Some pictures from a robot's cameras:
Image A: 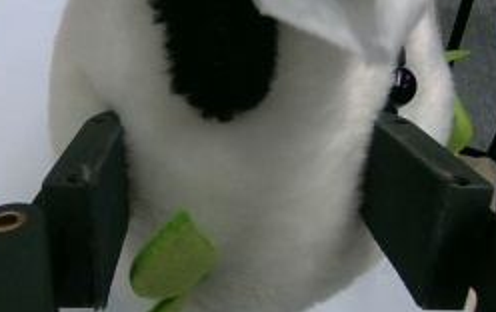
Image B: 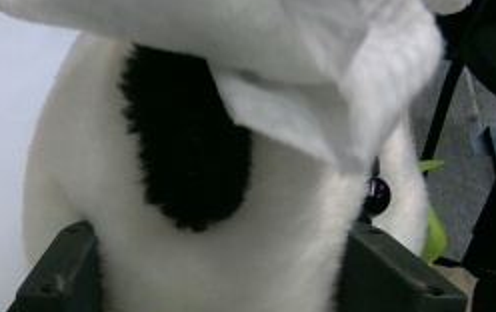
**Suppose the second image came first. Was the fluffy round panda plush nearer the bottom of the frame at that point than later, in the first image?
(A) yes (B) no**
A

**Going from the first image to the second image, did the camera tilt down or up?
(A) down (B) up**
B

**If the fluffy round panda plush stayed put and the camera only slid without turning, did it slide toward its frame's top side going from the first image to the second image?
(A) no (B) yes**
B

